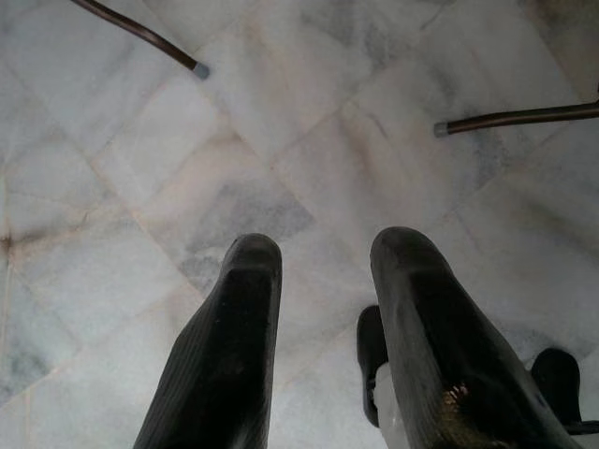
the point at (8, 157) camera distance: 74.2 cm.
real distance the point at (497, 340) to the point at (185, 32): 82.2 cm.
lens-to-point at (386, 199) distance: 67.2 cm.
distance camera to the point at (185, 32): 73.6 cm.
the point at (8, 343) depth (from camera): 70.4 cm.
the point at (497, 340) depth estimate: 6.8 cm.
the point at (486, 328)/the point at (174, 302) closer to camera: The point at (486, 328).
